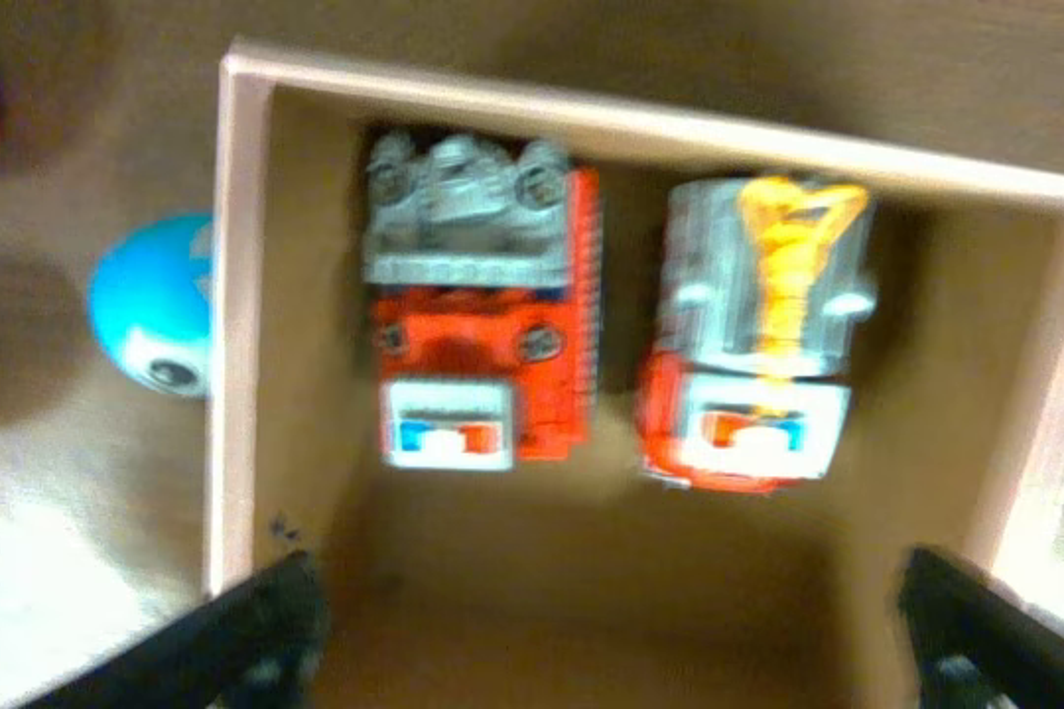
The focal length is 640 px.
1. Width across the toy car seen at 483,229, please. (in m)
0.065
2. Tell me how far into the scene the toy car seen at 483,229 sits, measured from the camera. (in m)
0.174
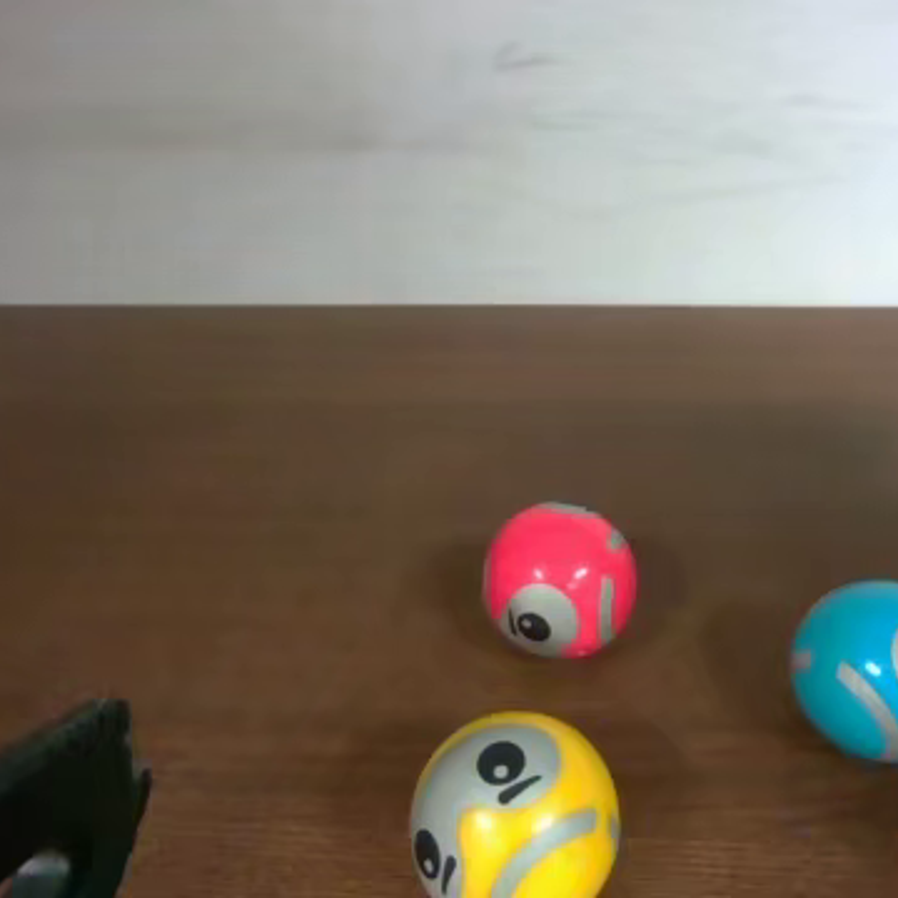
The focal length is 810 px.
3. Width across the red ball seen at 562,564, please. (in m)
0.055
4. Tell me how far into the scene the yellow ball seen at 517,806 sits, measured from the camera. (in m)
0.202
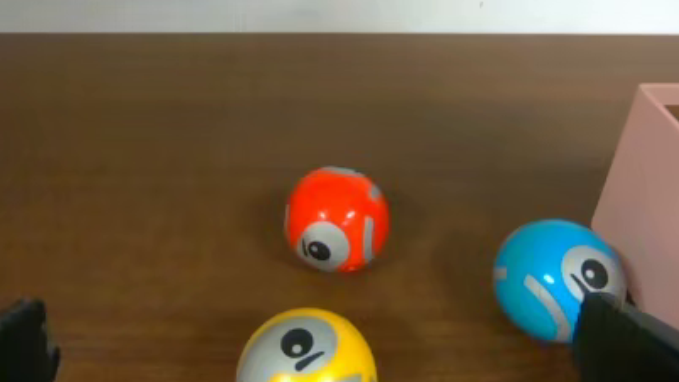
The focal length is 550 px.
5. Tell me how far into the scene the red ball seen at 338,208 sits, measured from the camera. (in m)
0.290
